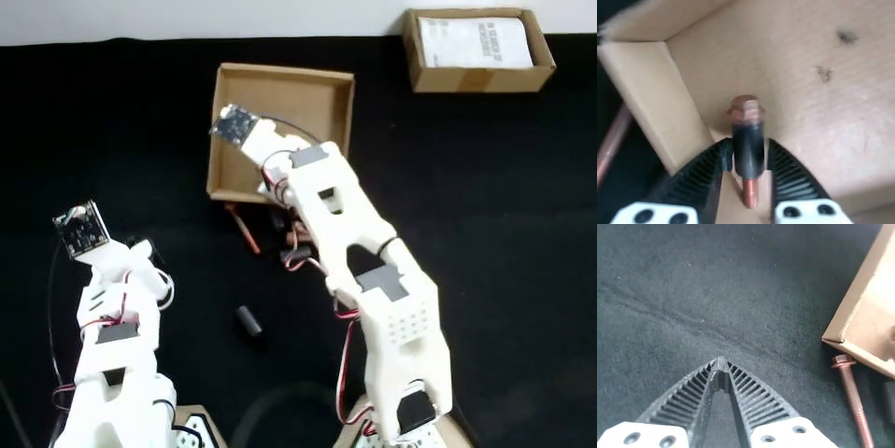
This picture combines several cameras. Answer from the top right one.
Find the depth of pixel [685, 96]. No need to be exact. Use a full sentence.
The camera is separated from pixel [685, 96] by 144mm.

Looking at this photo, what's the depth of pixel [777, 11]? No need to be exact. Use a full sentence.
From the look of it, pixel [777, 11] is 133mm from the camera.

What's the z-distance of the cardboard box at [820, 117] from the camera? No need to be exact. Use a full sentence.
The z-distance from the camera to the cardboard box at [820, 117] is 153mm.

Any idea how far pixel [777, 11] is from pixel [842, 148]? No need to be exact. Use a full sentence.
A string stretched from pixel [777, 11] to pixel [842, 148] would measure 109mm.

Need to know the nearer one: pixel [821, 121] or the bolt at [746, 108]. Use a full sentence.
Measured from the camera, the closer of pixel [821, 121] and the bolt at [746, 108] is the bolt at [746, 108].

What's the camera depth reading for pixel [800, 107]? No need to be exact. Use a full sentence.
Pixel [800, 107] appears at a camera distance of 151mm.

